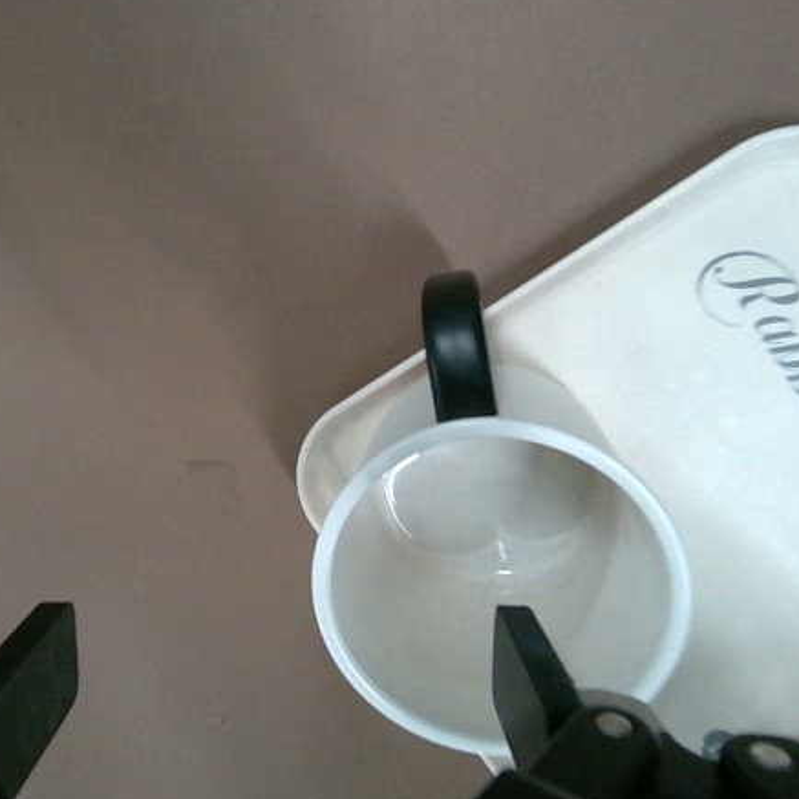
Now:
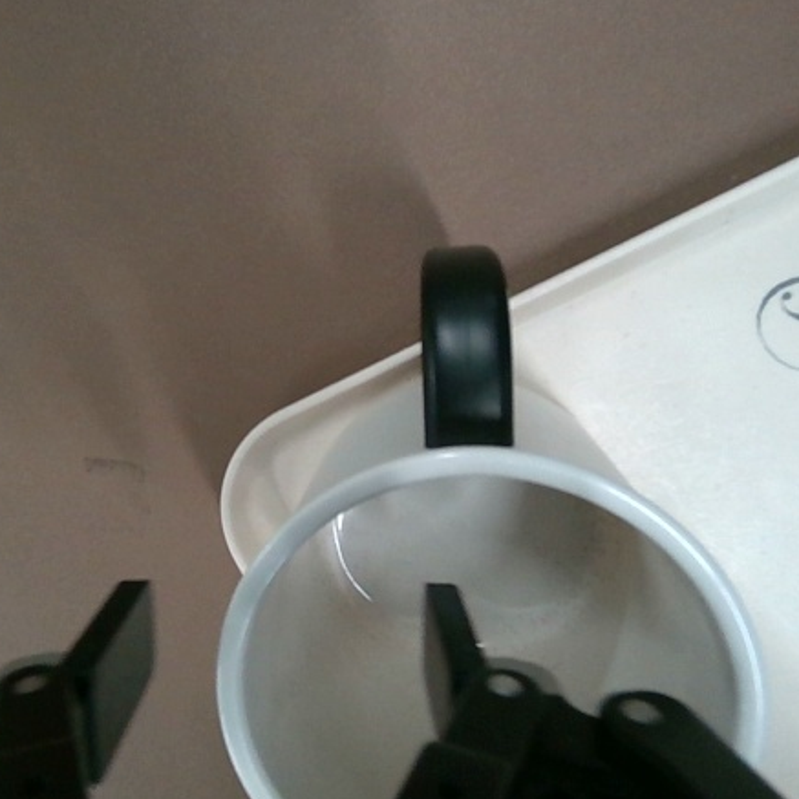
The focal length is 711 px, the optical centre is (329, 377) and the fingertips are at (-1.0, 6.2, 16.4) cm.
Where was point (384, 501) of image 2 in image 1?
[420, 466]
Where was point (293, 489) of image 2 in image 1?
[351, 464]
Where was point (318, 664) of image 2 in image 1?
[384, 593]
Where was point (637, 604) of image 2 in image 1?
[623, 527]
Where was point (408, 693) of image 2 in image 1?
[457, 611]
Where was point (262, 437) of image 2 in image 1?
[323, 428]
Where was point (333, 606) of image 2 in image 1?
[393, 552]
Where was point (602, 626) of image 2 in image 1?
[603, 544]
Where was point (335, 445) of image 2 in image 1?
[380, 426]
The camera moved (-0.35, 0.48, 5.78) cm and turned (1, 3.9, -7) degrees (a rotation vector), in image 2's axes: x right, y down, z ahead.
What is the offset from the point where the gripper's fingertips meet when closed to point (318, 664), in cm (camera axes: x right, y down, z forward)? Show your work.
In image 1: (384, 593)
Lens distortion: small
Corrected for the turn = (384, 593) rotated by (-1, -3.9, 7) degrees = (308, 608)
Shift in y = 608 - 664 = -56 px
Pixels from centre = 608 - 377 = 231 px
Depth = (focal length * move down - pixels from centre * move ahead) / shift = (711 * 0.48 - 231 * 5.78) / (-56) = (341.28 - 1335.18) / (-56) = -993.9 / (-56) = 17.7 cm
Right of the camera = (x - centre x) * depth / focal length = (318 - 329) * 17.7 / 711 = -0.3 cm
Down from the camera = (y - centre y) * depth / focal length = (664 - 377) * 17.7 / 711 = 7.1 cm
From the fingertips = (right, down, depth) - fingertips = (-0.3, 7.1, 17.7) - (-1.0, 6.2, 16.4) = (0.7, 0.9, 1.3) cm
Would the fingertips close on that exact spot? maybe
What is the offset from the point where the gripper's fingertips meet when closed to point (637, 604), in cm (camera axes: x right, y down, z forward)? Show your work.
In image 1: (623, 527)
Lens distortion: small
Corrected for the turn = (623, 527) rotated by (-1, -3.9, 7) degrees = (548, 567)
Shift in x = 548 - 637 = -89 px
Pixels from centre = 548 - 329 = 219 px
Depth = (focal length * move right - pixels from centre * move ahead) / shift = (711 * (-0.35) - 219 * 5.78) / (-89) = (-248.85 - 1265.82) / (-89) = -1514.67 / (-89) = 17.0 cm
Right of the camera = (x - centre x) * depth / focal length = (637 - 329) * 17.0 / 711 = 7.4 cm
Down from the camera = (y - centre y) * depth / focal length = (604 - 377) * 17.0 / 711 = 5.4 cm
From the fingertips = (right, down, depth) - fingertips = (7.4, 5.4, 17.0) - (-1.0, 6.2, 16.4) = (8.4, -0.8, 0.6) cm
Would the fingertips close on that exact spot? no
